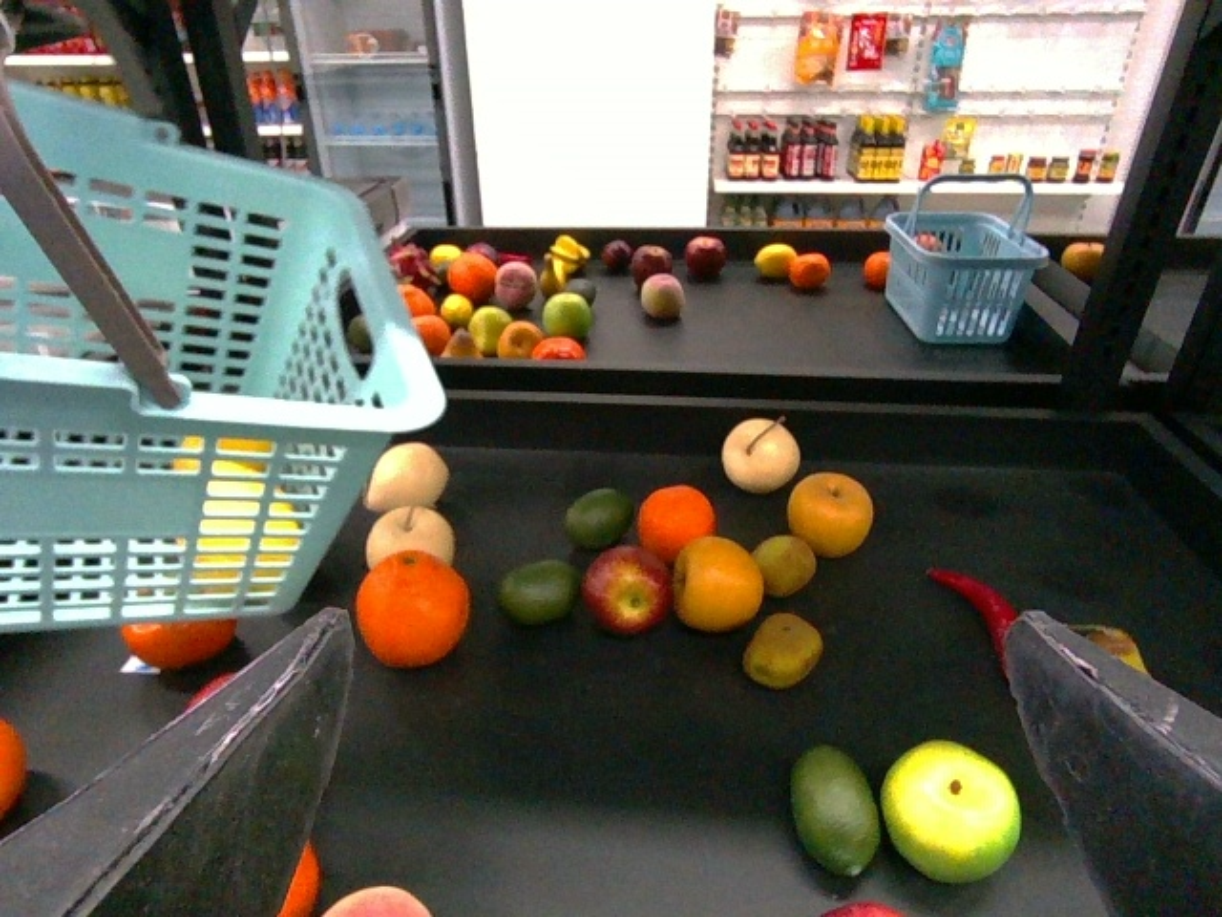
Input: Give your best guess for how wide the red apple seen at (625, 583) is.
A. 167 millimeters B. 775 millimeters C. 78 millimeters D. 360 millimeters
Output: C
Input: Give me the width of the orange seen at (413, 600), please.
A. 136 millimeters B. 92 millimeters
Output: B
Input: is the green fruit seen at (833, 803) over 30 millimeters wide
A. No B. Yes
Output: B
Input: Camera distance of the red apple seen at (625, 583)?
A. 663 millimeters B. 404 millimeters
Output: A
Input: Between the orange seen at (413, 600) and the green fruit seen at (833, 803), what's closest to the camera?
A. the orange B. the green fruit
Output: B
